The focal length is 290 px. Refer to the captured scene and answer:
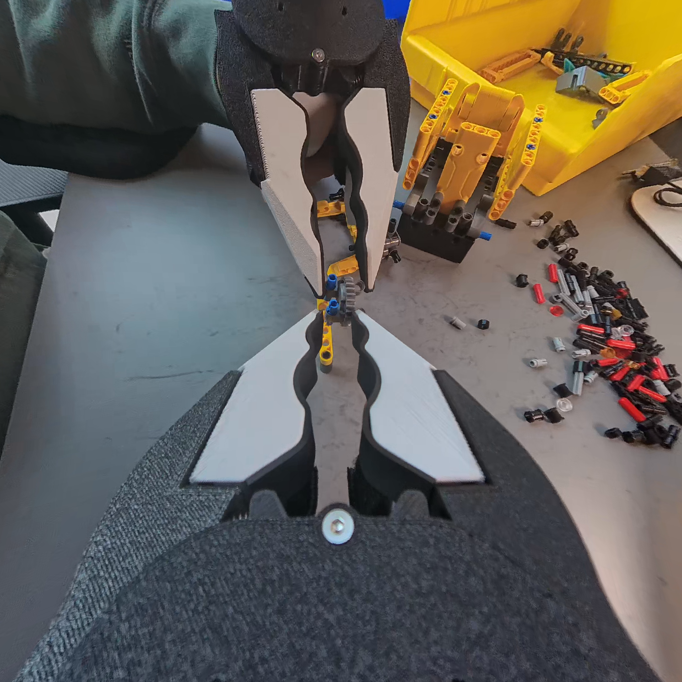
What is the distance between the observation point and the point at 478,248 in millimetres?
236

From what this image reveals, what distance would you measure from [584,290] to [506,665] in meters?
0.257

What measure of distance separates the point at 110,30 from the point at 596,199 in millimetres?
407

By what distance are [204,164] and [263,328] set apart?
6.99 inches

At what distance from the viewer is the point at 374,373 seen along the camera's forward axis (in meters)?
0.097

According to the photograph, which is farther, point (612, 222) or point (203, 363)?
point (612, 222)

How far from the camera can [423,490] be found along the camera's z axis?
0.063 meters

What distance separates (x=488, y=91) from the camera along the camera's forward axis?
202 millimetres

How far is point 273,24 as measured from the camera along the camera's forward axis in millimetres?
131

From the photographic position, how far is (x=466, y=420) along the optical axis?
0.253 ft

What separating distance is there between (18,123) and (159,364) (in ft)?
0.838

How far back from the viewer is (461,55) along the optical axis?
1.042 ft

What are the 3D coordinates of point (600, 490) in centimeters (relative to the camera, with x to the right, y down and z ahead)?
(15.0, 8.6, 16.5)

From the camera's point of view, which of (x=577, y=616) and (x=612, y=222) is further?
(x=612, y=222)

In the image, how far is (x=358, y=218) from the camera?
16.2 centimetres

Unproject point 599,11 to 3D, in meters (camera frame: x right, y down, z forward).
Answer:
(0.312, -0.398, 0.346)

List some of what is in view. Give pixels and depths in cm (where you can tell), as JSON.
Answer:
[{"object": "gear", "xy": [349, 299], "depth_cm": 14.8}, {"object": "yellow bin", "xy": [591, 154]}, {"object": "table", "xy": [147, 295], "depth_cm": 20.2}]
